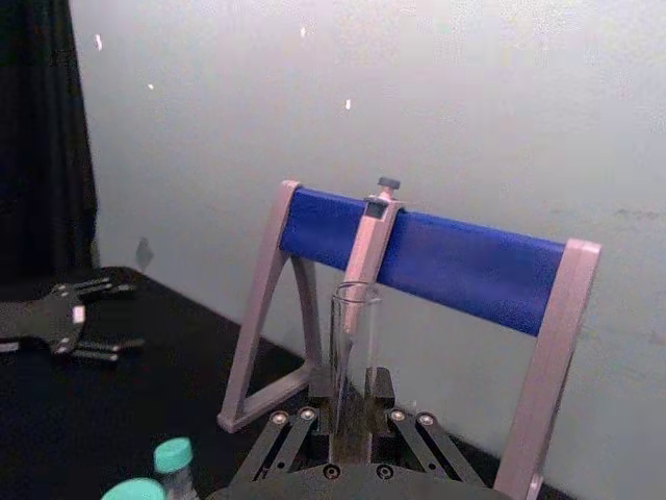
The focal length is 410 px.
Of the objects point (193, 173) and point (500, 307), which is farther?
point (193, 173)

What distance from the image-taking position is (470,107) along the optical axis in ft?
1.33

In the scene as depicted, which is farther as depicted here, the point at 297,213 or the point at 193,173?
the point at 193,173

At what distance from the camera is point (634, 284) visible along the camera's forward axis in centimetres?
34.7

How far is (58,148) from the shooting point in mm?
864

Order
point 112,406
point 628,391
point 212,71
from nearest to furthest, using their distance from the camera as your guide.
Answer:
point 628,391 < point 112,406 < point 212,71

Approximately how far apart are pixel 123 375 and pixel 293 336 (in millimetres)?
233

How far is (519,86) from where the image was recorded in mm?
375

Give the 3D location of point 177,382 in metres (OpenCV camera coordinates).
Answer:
(-0.195, 0.168, 0.518)

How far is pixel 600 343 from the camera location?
0.37m

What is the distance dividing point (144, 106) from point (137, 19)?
0.15 metres

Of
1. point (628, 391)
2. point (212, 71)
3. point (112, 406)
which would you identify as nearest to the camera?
point (628, 391)

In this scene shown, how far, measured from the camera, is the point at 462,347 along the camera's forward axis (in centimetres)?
45.4

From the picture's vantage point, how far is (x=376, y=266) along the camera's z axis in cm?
34.3

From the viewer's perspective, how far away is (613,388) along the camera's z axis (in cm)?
37.0

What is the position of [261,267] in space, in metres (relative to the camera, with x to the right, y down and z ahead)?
(-0.072, 0.018, 0.429)

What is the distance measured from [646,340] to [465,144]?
23.8cm

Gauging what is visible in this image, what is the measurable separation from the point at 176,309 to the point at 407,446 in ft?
2.15

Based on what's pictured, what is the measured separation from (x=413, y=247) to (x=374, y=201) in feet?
0.17

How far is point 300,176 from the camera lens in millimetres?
555

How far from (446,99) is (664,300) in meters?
0.27

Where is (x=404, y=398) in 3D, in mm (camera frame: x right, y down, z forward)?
(92, 185, 510)

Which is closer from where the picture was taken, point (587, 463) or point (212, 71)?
point (587, 463)
